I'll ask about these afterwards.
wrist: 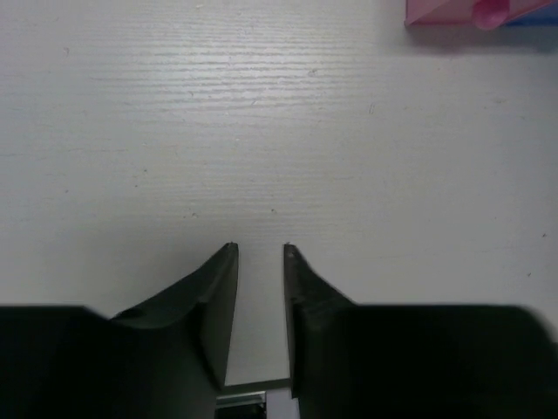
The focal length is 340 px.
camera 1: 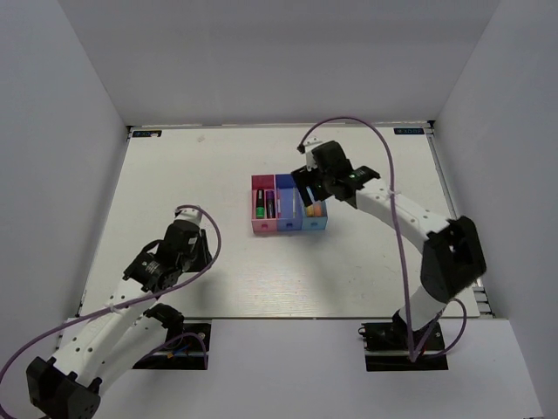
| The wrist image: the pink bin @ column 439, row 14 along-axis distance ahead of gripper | 0.153 m |
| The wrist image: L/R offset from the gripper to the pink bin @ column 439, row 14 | Right 0.111 m |
